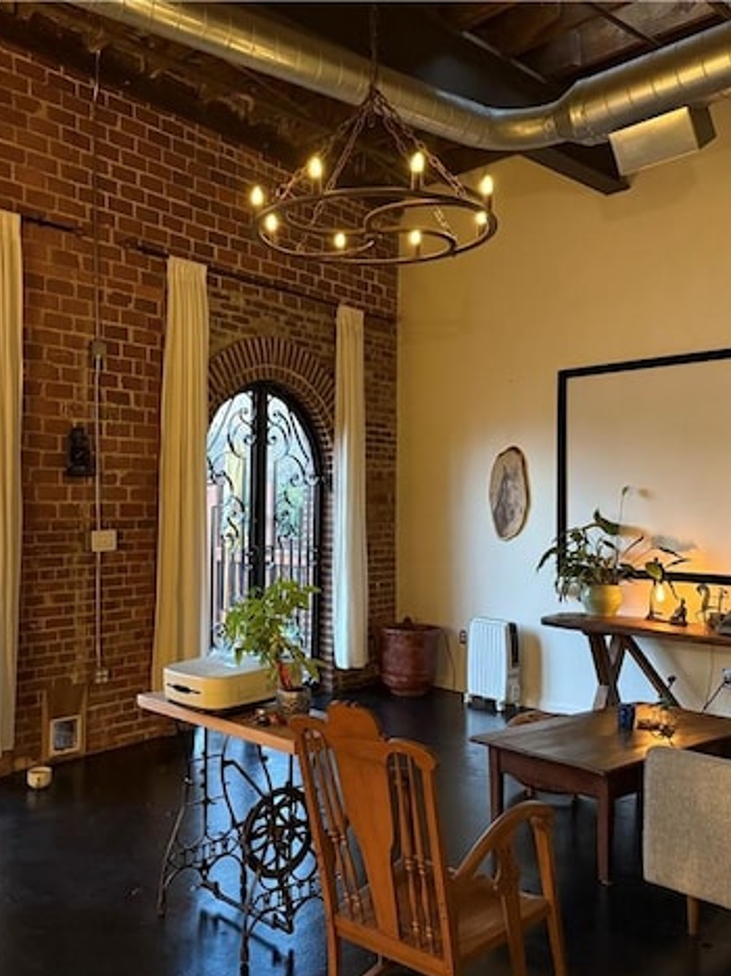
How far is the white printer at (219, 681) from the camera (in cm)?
316.0
